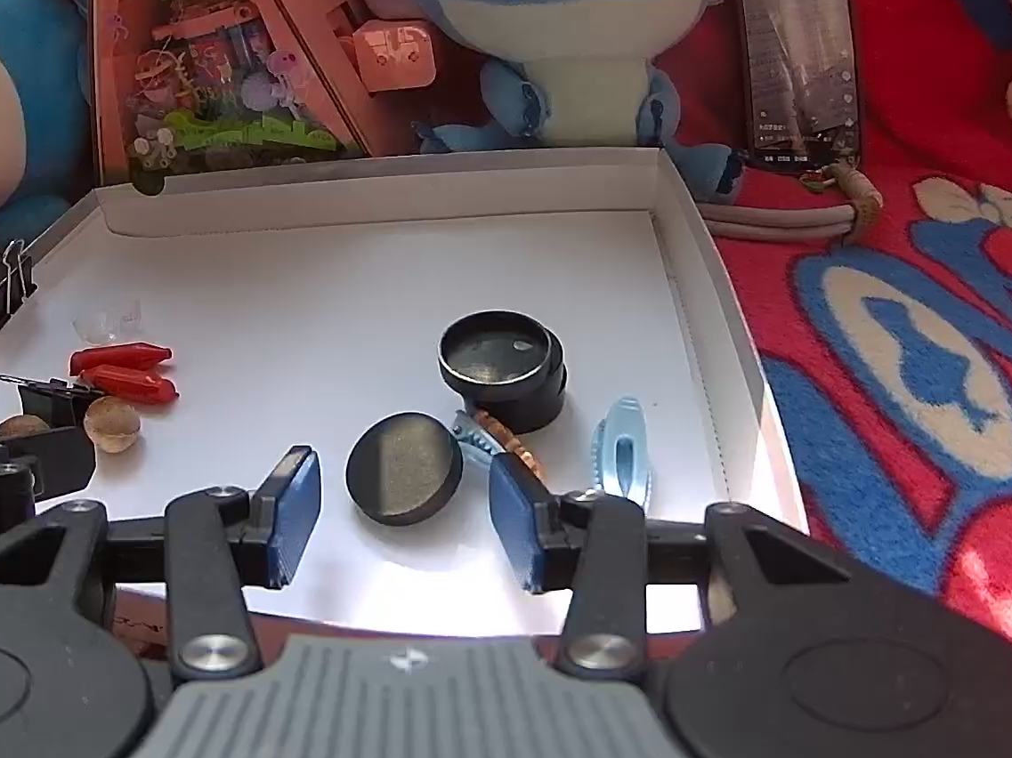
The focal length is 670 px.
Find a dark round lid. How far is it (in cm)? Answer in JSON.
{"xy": [407, 464], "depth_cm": 18.0}
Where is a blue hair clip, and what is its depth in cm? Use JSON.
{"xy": [619, 440], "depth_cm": 17.9}
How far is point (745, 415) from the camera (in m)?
0.16
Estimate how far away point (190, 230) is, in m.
0.34
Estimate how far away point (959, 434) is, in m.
0.16
